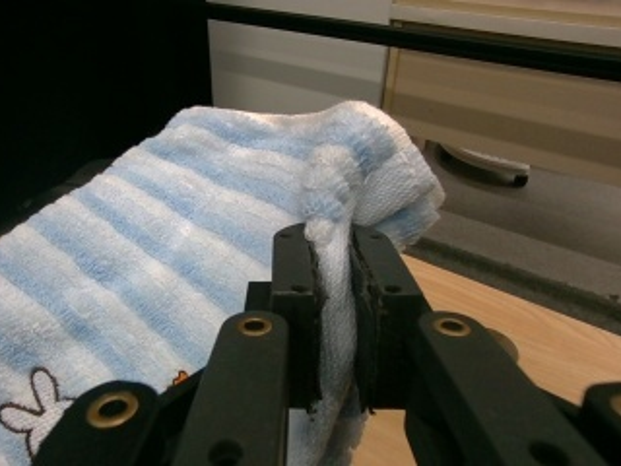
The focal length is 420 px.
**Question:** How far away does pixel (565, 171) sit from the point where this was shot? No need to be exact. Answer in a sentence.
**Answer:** I'd say 1.24 meters.

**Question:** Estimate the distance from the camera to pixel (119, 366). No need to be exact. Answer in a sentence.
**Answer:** The camera is 0.12 meters from pixel (119, 366).

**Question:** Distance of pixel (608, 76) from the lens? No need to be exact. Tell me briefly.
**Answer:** Roughly 0.87 meters.

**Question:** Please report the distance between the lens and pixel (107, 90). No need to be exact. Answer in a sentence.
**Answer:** That's 1.43 meters.

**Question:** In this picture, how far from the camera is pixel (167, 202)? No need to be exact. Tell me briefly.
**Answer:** 0.16 meters from the camera.

